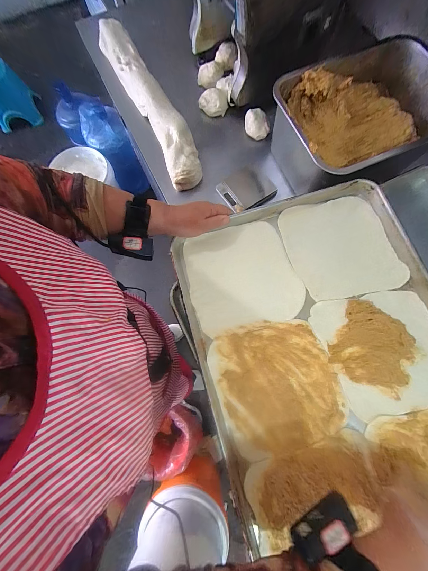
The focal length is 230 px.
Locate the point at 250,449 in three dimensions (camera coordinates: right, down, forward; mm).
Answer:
(57, 255, 344)

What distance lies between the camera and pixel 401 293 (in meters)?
0.40

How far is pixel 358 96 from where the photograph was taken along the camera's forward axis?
0.56 m

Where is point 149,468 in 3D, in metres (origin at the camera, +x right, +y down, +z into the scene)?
(-0.267, 0.773, 0.932)

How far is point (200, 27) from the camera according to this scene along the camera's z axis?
711 millimetres

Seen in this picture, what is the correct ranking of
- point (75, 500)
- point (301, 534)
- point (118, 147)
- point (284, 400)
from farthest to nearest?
point (118, 147) → point (284, 400) → point (301, 534) → point (75, 500)

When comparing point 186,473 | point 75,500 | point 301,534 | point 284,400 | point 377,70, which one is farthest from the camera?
point 186,473

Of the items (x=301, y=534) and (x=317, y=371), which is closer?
(x=301, y=534)

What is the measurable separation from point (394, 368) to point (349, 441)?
0.448ft

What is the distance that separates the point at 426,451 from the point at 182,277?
18.25 inches

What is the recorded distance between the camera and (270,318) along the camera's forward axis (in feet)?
1.30

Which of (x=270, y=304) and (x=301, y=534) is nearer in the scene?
(x=301, y=534)

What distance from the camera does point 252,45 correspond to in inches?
21.17

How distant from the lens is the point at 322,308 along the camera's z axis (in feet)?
1.30

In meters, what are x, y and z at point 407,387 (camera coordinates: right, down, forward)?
(0.307, 0.163, 0.357)

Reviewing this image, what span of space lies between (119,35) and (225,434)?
3.255 ft

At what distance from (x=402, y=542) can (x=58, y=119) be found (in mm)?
1852

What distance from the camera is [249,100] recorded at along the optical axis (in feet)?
2.12

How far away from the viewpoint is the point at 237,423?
0.35 metres

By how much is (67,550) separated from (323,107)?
0.77m

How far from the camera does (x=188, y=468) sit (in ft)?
3.07

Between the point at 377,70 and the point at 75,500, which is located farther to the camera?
the point at 377,70

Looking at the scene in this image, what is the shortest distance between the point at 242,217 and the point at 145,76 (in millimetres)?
533
